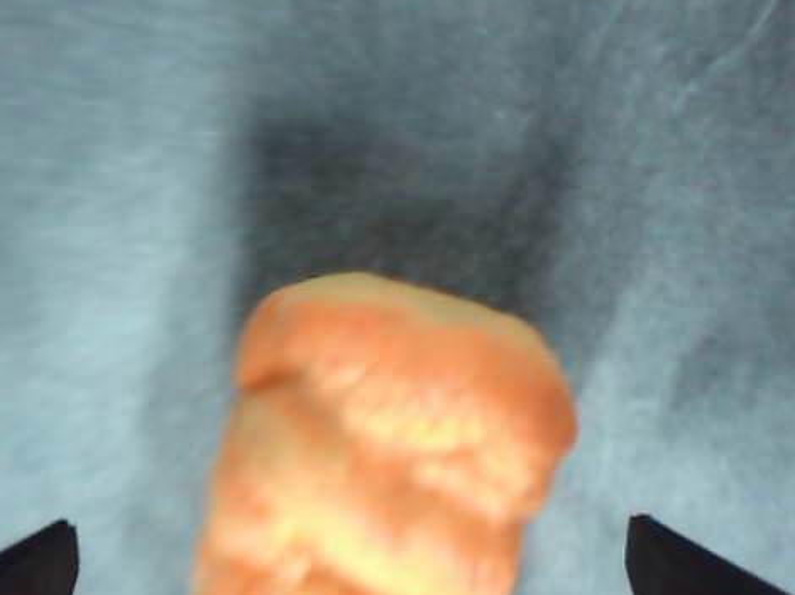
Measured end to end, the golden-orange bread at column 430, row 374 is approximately 0.051 m.
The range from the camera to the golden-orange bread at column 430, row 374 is 0.106 m.
